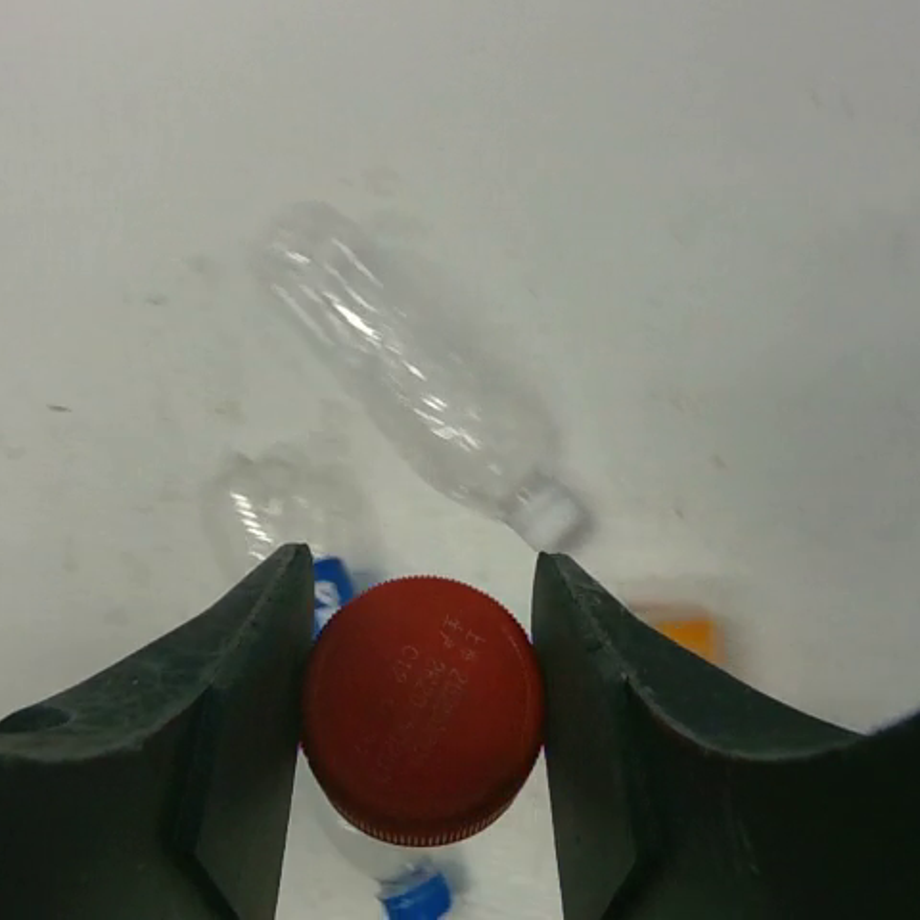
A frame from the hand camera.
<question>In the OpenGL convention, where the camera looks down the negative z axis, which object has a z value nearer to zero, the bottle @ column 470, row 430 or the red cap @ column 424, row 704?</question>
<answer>The red cap</answer>
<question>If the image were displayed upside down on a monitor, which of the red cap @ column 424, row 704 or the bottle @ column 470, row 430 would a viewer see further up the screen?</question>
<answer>The red cap</answer>
